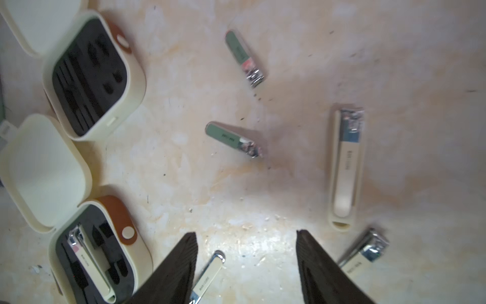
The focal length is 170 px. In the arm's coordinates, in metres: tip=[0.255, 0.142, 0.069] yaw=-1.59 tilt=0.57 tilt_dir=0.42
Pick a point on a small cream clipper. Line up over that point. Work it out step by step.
Small cream clipper: pixel (210, 268)
Where the gripper would land: (262, 213)
Gap right in the image ≈ -0.051 m
Gap up in the image ≈ -0.054 m
Image right, in the arm's axes = (cos(yaw), sin(yaw)) = (cos(-1.59), sin(-1.59)) = (-0.019, -1.000)
Image up, in the arm's axes = (-sin(yaw), cos(yaw)) = (1.000, -0.019)
Move = gap right × image right + gap up × image up = -0.051 × (-0.019, -1.000) + (-0.054) × (1.000, -0.019) = (-0.053, 0.052) m
Target = tip + move = (0.255, 0.142) + (-0.053, 0.052) = (0.202, 0.194) m
Distance to move = √((-0.053)² + 0.052²) = 0.074 m
Already lined up (within 0.02 m)? 0.074 ≥ 0.02, so no
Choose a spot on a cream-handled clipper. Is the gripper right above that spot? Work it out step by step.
Cream-handled clipper: pixel (89, 261)
Where the gripper would land: (262, 213)
Gap right in the image ≈ -0.184 m
Gap up in the image ≈ -0.058 m
Image right, in the arm's axes = (cos(yaw), sin(yaw)) = (cos(-1.59), sin(-1.59)) = (-0.019, -1.000)
Image up, in the arm's axes = (-sin(yaw), cos(yaw)) = (1.000, -0.019)
Move = gap right × image right + gap up × image up = -0.184 × (-0.019, -1.000) + (-0.058) × (1.000, -0.019) = (-0.055, 0.185) m
Target = tip + move = (0.255, 0.142) + (-0.055, 0.185) = (0.200, 0.327) m
Distance to move = √((-0.055)² + 0.185²) = 0.193 m
Lined up (within 0.02 m)? 0.193 ≥ 0.02, so no
